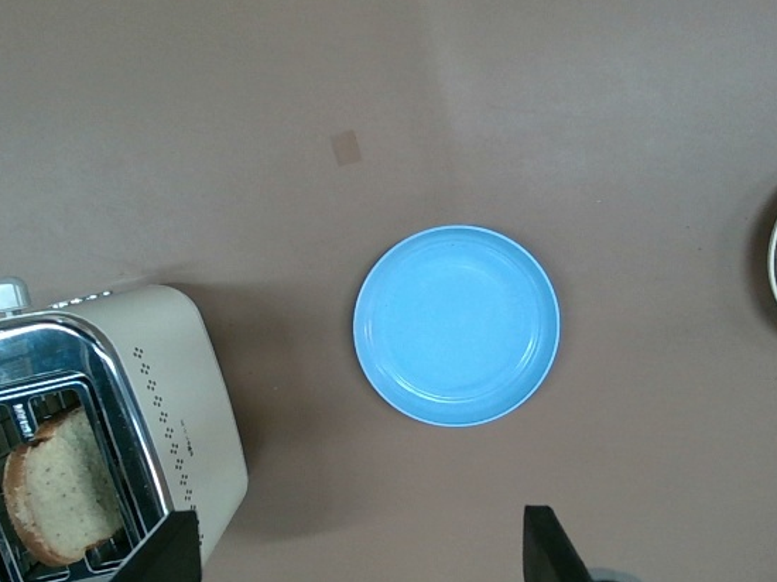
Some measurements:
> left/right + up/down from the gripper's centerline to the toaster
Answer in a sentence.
Relative to where the gripper currently aims, the toaster lies 18.7 cm left and 1.1 cm up.
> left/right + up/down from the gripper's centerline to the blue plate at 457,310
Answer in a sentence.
Relative to where the gripper currently aims, the blue plate lies 6.6 cm right and 3.1 cm up.
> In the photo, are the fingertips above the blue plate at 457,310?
No.
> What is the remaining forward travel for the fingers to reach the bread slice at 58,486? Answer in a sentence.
The approach depth from the fingertips to the bread slice at 58,486 is about 19.9 cm.
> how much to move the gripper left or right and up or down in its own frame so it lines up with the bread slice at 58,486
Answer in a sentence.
Aligning the claw with the bread slice at 58,486 in the gripper frame takes 22.3 cm left and 7.4 cm down.
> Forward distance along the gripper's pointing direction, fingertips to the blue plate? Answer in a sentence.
For the fingertips to be even with the blue plate, the arm must advance 38.2 cm.
